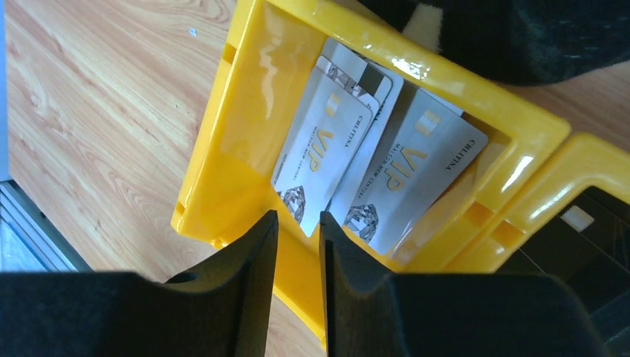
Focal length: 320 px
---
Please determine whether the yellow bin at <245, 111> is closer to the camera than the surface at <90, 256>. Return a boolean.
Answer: true
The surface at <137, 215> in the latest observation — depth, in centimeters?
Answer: 33.7
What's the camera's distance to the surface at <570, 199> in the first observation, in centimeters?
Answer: 8.7
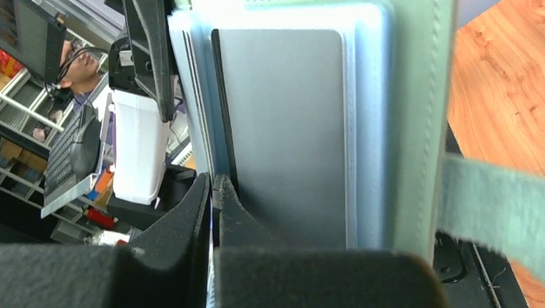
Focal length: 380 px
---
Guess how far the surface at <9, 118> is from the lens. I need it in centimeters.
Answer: 370.5
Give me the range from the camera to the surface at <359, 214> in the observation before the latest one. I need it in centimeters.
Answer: 18.0
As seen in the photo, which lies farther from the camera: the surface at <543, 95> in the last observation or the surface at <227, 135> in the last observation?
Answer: surface at <543, 95> in the last observation
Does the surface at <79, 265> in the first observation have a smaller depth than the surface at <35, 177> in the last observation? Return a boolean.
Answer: true
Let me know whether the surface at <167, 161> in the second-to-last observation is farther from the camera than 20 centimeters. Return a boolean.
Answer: true
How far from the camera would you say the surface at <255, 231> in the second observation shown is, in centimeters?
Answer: 9.0
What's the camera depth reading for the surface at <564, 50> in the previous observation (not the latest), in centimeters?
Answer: 10.7
